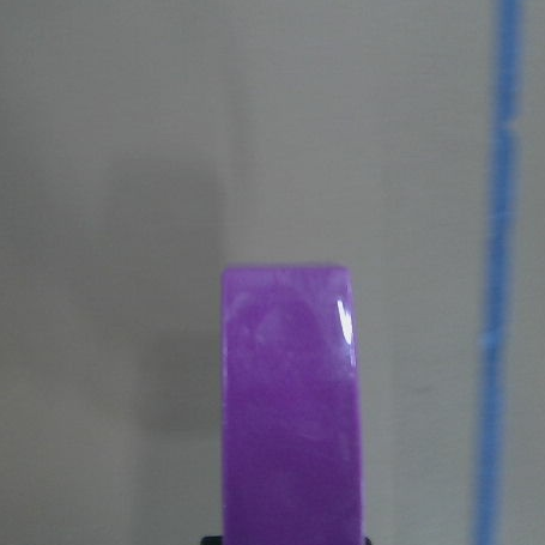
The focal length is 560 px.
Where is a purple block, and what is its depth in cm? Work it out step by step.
Pixel: (290, 376)
Endpoints: (225, 410), (359, 409)
Size in the image = √((359 − 225)² + (410 − 409)²) = 134 px
True size ≈ 3.0 cm
Depth = focal length × true size ÷ size in the image = 560 × 3.0 ÷ 134 = 12.5 cm
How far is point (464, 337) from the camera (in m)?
0.22
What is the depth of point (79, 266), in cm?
20.9
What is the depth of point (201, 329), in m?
0.21
